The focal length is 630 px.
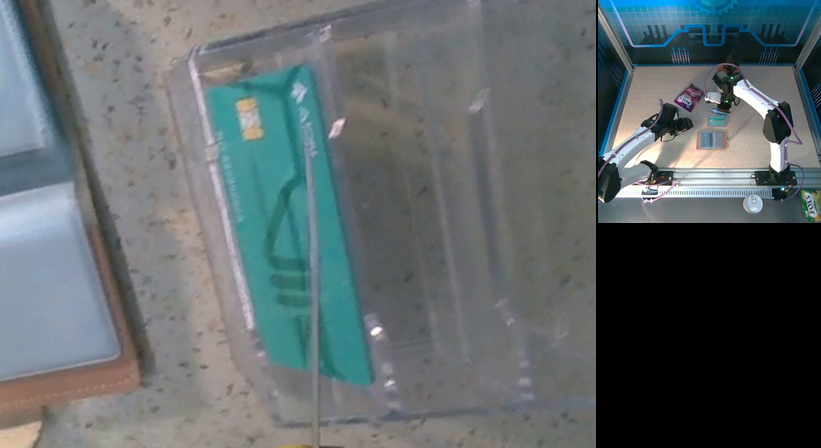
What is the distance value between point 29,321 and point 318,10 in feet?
0.449

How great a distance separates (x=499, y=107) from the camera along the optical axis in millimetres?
194

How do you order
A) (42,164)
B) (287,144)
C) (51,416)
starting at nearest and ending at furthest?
(287,144), (42,164), (51,416)

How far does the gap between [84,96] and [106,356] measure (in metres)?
0.085

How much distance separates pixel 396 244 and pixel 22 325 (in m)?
0.127

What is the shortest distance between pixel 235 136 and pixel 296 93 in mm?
29

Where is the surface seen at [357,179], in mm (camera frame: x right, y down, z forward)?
(19, -14, 200)

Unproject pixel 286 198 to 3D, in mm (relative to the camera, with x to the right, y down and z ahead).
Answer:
(-3, -7, 168)

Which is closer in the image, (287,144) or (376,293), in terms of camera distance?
(287,144)

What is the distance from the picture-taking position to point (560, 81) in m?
0.191

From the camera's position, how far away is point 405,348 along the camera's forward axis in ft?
0.693

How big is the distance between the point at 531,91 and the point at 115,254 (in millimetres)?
144

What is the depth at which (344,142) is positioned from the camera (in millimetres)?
198

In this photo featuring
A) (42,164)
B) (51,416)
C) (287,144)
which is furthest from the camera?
(51,416)

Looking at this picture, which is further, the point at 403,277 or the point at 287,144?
the point at 403,277

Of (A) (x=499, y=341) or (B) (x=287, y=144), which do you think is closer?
(B) (x=287, y=144)

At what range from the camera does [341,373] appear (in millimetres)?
171

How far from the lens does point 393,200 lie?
0.660 feet

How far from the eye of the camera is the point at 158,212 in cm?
20.6

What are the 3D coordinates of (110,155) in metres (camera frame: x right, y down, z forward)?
(-0.060, -0.022, 0.204)

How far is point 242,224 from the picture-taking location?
183mm

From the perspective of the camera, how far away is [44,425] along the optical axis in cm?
22.5

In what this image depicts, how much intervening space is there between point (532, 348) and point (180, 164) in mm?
133
